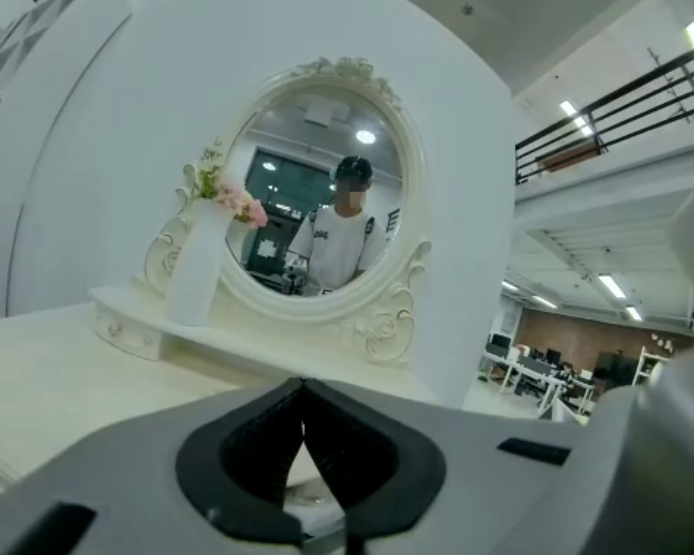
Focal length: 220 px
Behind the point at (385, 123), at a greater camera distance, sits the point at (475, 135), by eight centimetres.
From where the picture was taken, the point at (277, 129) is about forty-eight centimetres away.
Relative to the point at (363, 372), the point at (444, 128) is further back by twelve centimetres.
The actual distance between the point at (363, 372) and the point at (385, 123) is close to sixty-two centimetres.
